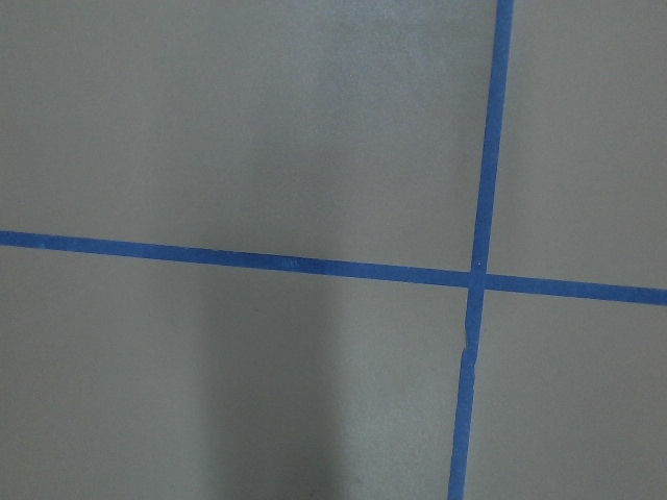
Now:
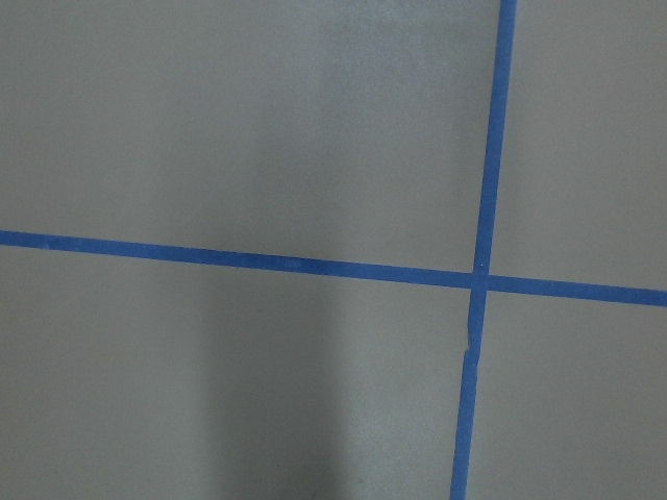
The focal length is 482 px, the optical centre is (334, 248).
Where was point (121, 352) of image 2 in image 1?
[117, 352]
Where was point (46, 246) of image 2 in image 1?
[41, 245]
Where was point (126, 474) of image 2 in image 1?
[123, 475]
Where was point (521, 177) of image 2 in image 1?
[519, 176]
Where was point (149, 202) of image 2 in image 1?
[145, 201]
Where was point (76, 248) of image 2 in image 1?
[72, 248]
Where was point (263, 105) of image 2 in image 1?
[259, 104]
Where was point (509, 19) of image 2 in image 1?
[506, 16]
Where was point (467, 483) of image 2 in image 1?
[465, 483]
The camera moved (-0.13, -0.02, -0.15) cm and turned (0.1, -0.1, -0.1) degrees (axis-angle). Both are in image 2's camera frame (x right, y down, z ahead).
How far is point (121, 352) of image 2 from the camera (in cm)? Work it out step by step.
Same point in image 1: (117, 352)
Lens distortion: small
With the camera's turn undone = (117, 352) rotated by (-0.1, 0.1, 0.1) degrees = (118, 352)
Disparity in x = 118 - 121 = -3 px, too small to triangulate
Depth ≈ 32.5 cm
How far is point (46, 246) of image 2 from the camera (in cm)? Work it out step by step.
Same point in image 1: (41, 245)
Lens distortion: small
With the camera's turn undone = (41, 245) rotated by (-0.1, 0.1, 0.1) degrees = (42, 245)
Disparity in x = 42 - 46 = -4 px, too small to triangulate
Depth ≈ 32.5 cm
